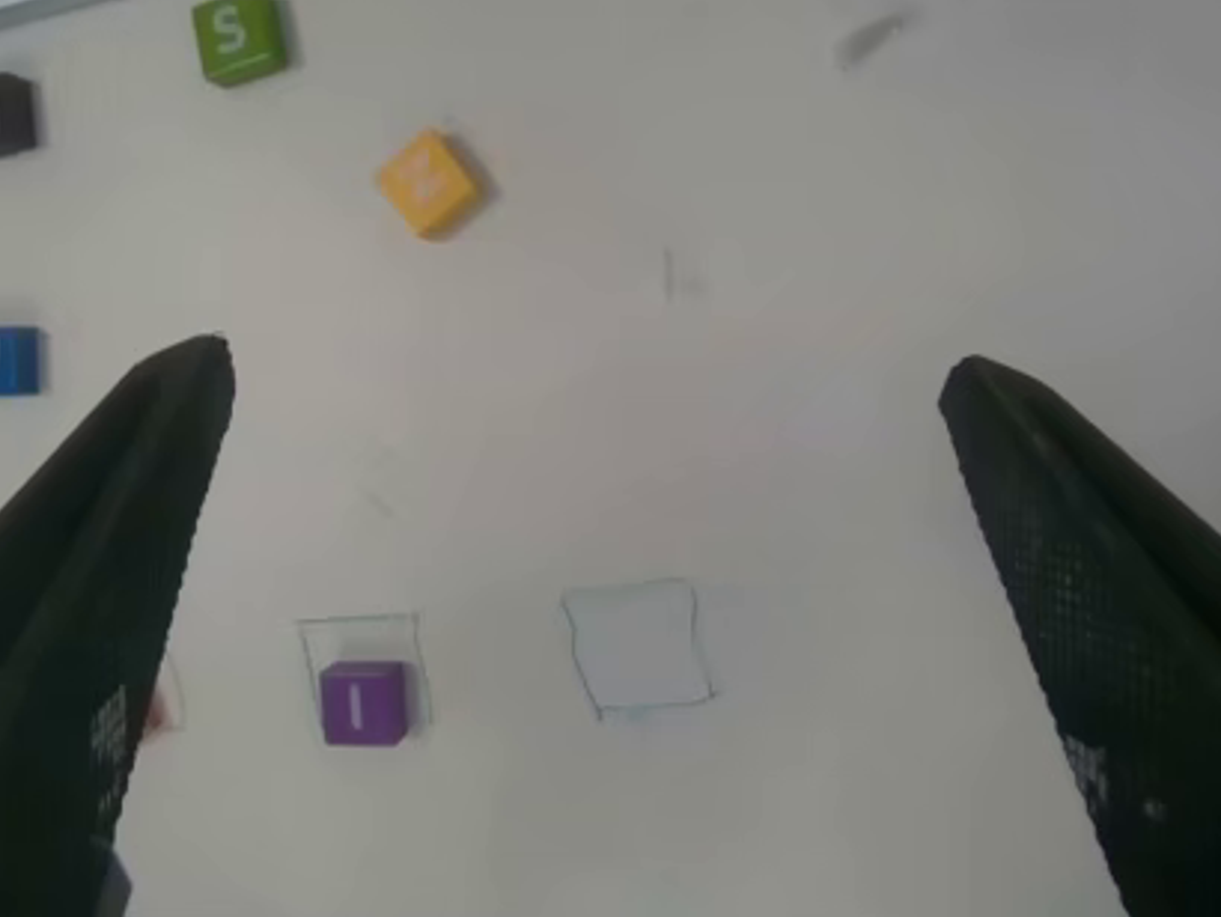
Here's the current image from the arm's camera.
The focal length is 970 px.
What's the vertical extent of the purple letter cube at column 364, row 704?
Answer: 1.7 centimeters
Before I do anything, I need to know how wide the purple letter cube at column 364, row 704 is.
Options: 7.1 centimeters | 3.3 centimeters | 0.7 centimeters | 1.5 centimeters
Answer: 3.3 centimeters
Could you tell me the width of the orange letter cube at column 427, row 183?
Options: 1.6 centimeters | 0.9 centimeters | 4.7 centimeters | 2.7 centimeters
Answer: 2.7 centimeters
